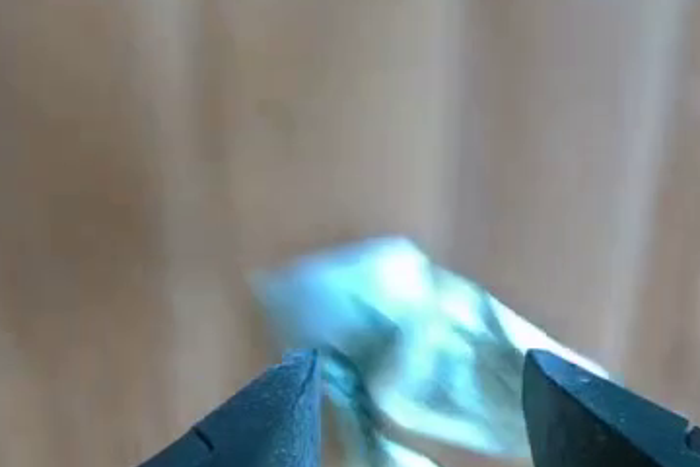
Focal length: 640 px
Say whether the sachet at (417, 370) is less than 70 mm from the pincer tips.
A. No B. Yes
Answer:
B
